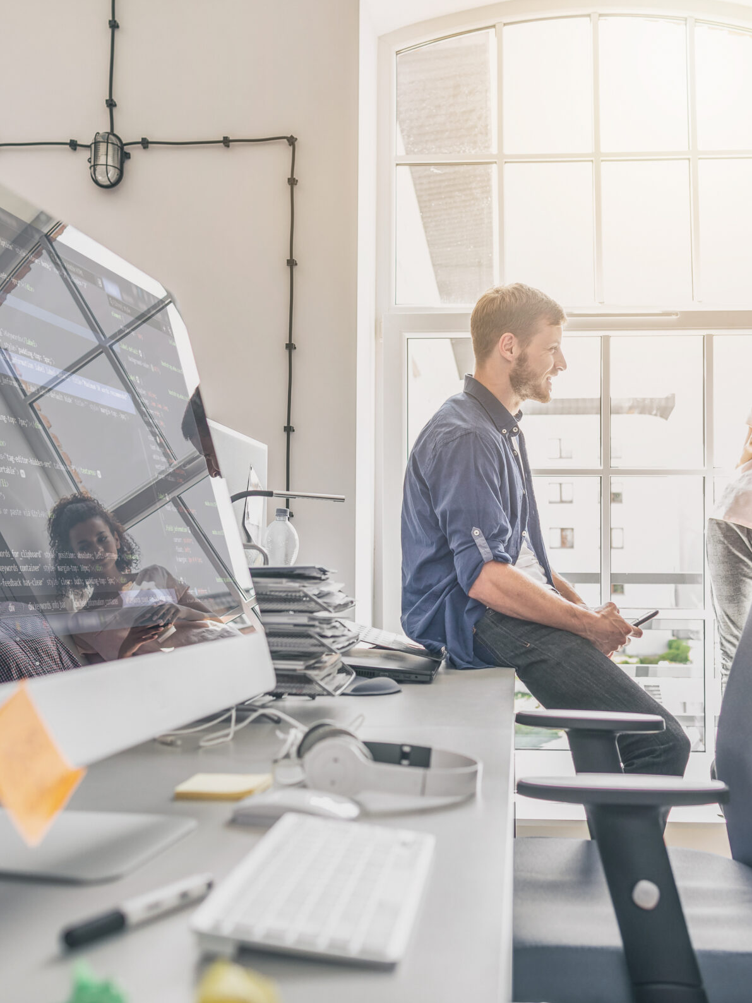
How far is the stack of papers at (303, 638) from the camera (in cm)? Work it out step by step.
Edge pixels: (303, 565), (303, 694)
True size ≈ 19.7 cm
Size in pixels = 694 - 565 = 129 px
Focal length ≈ 840 px
Depth = focal length · true size / size in pixels = 840 · 19.7 / 129 = 128.3 cm
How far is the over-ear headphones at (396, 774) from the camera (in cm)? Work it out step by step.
Edge pixels: (298, 749), (475, 792)
True size ≈ 16.3 cm
Size in pixels = √((475 - 298)² + (792 - 749)²) = 182 px
Depth = focal length · true size / size in pixels = 840 · 16.3 / 182 = 75.2 cm
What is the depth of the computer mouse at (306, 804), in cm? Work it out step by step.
Edge pixels: (230, 820), (360, 808)
True size ≈ 10.6 cm
Size in pixels = √((360 - 230)² + (820 - 808)²) = 131 px
Depth = focal length · true size / size in pixels = 840 · 10.6 / 131 = 68.0 cm
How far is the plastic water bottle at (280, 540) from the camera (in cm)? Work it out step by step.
Edge pixels: (275, 509), (294, 564)
True size ≈ 12.6 cm
Size in pixels = √((294 - 275)² + (564 - 509)²) = 58 px
Depth = focal length · true size / size in pixels = 840 · 12.6 / 58 = 182.5 cm
